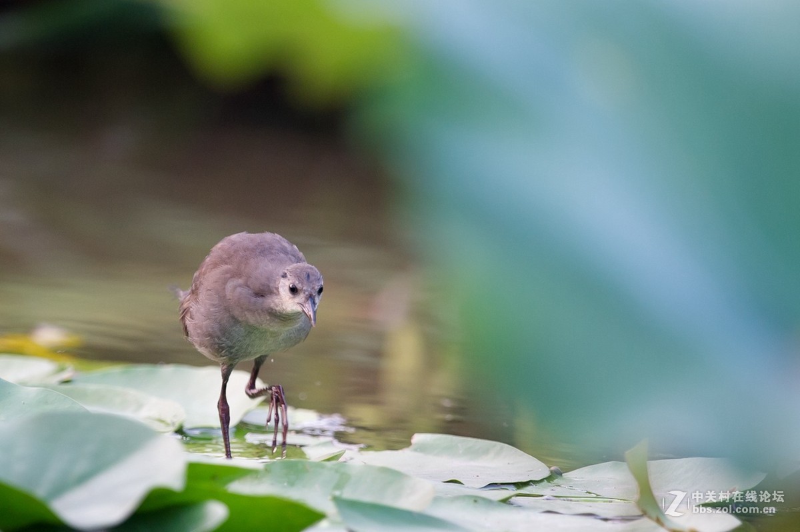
1. Which one's further back, the bird at <251, 312> or the lily pad at <335, 484>? Answer in a sentence.
Of the pair the bird at <251, 312> and the lily pad at <335, 484>, the one farther out is the bird.
2. Compute the norm of the vector from the bird at <251, 312> to the lily pad at <335, 484>. In m, please. Round it. Answer in a sentence.
The vector from the bird at <251, 312> to the lily pad at <335, 484> has a length of 0.3 metres.
3. The bird at <251, 312> less wide than 0.2 metres? Write 1 for yes and 0 for no.
1
